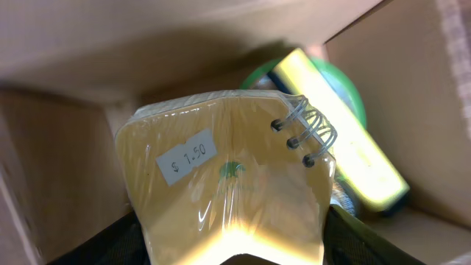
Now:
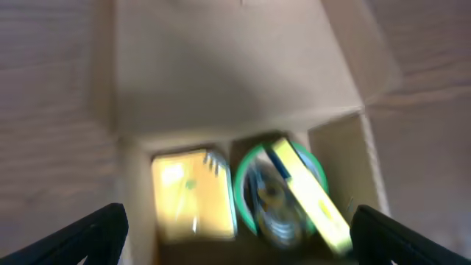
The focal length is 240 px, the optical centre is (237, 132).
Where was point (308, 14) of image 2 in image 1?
out of view
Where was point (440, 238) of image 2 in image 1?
out of view
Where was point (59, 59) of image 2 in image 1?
out of view
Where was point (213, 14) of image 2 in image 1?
out of view
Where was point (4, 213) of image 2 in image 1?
out of view
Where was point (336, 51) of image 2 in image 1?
out of view
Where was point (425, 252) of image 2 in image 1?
on the gripper
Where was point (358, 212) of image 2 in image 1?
on the gripper
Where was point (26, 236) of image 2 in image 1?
out of view
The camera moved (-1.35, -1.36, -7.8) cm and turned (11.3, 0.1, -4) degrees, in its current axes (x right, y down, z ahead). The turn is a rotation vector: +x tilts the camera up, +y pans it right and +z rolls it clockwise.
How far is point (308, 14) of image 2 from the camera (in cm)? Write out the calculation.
Match in image 1: out of view, so can't triangulate
Estimated depth ≈ 22.3 cm
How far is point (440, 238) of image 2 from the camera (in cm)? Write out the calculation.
Match in image 1: out of view, so can't triangulate
Estimated depth ≈ 30.2 cm
